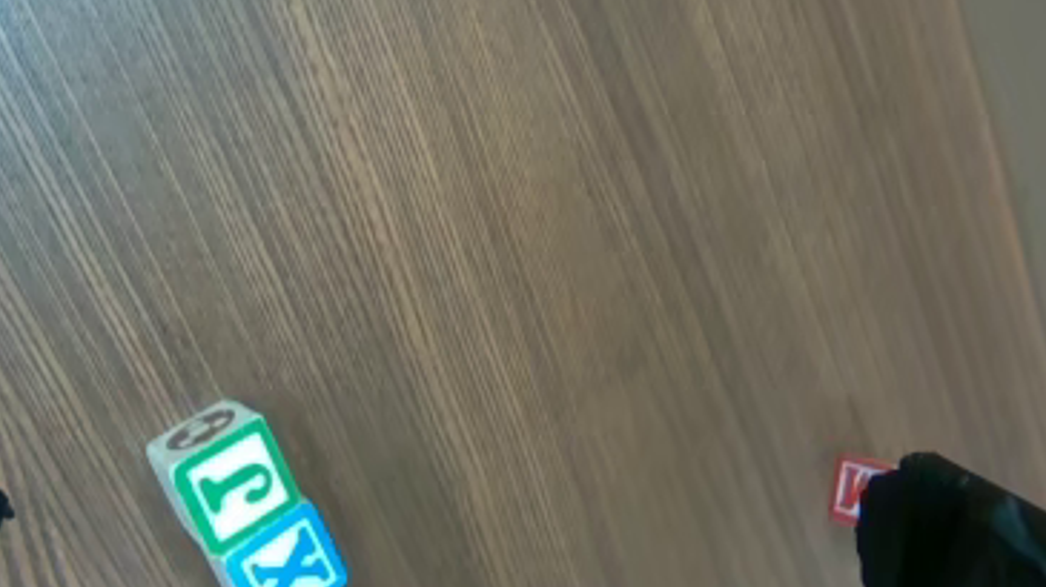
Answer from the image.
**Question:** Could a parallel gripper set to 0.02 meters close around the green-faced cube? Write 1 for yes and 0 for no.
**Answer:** 0

